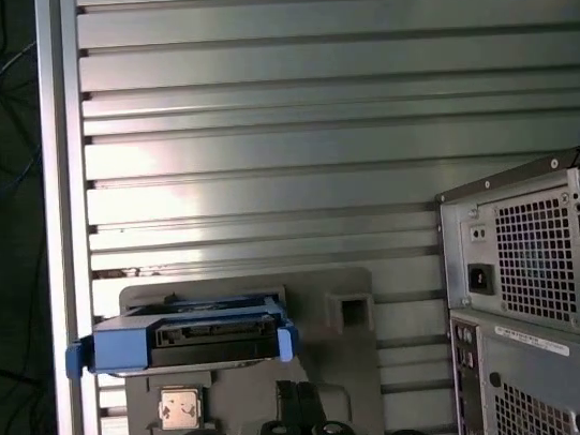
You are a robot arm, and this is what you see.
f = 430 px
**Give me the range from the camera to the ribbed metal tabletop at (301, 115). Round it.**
39 centimeters.

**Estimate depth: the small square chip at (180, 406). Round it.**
34 centimeters.

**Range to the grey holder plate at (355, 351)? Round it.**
37 centimeters.

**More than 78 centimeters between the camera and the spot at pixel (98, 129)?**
No.

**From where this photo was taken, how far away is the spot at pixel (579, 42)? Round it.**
42 centimeters.

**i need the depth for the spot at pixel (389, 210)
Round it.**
39 centimeters.

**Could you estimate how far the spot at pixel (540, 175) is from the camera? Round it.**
25 centimeters.

